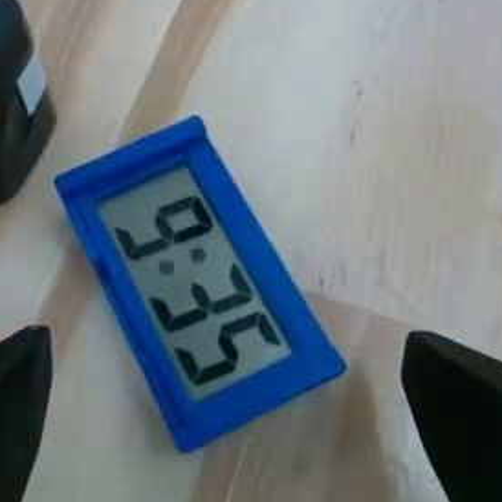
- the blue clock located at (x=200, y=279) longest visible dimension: 61 mm.
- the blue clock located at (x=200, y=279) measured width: 35 mm.
